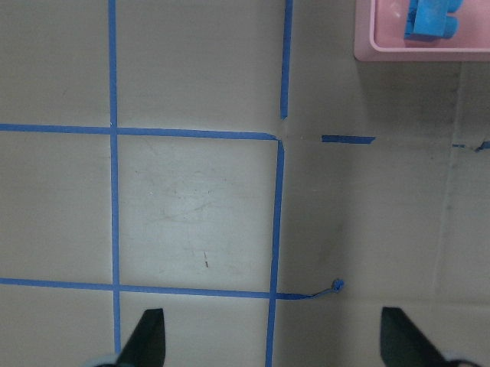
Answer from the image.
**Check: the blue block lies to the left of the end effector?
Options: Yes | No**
No

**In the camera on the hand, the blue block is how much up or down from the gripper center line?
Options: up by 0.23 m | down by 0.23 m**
up by 0.23 m

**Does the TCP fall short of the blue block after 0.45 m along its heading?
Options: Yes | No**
No

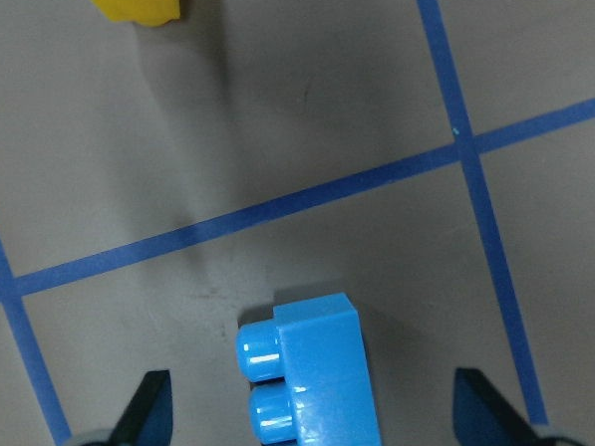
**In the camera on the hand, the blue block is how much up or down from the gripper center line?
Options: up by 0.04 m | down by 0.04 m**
down by 0.04 m

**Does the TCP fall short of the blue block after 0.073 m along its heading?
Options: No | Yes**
No

